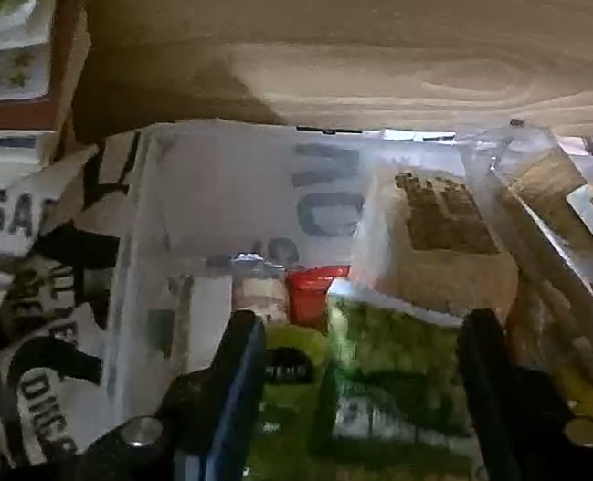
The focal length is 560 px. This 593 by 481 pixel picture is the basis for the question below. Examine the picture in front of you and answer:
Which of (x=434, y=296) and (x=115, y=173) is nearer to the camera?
(x=434, y=296)

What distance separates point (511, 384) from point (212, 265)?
17.3 cm

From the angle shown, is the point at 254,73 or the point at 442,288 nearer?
the point at 442,288

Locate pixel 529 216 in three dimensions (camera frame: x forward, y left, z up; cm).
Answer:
(17.1, -7.5, 0.7)

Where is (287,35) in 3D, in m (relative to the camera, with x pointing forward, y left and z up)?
(0.267, 0.006, 0.102)

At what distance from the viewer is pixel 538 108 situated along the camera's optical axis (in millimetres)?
340

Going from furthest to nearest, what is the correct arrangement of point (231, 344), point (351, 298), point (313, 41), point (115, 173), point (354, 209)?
point (354, 209), point (313, 41), point (115, 173), point (351, 298), point (231, 344)

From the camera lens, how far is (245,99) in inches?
11.50

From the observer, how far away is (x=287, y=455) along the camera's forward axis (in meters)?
0.138

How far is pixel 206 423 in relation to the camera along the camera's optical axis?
0.278ft

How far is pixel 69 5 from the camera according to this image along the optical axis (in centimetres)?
19.6

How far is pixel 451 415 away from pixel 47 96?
0.147 metres

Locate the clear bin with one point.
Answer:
[146, 232]

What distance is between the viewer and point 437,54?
29.3 centimetres

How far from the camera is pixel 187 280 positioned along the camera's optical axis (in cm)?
22.1

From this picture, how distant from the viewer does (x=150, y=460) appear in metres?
0.076

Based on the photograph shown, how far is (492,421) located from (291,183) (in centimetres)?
22.3
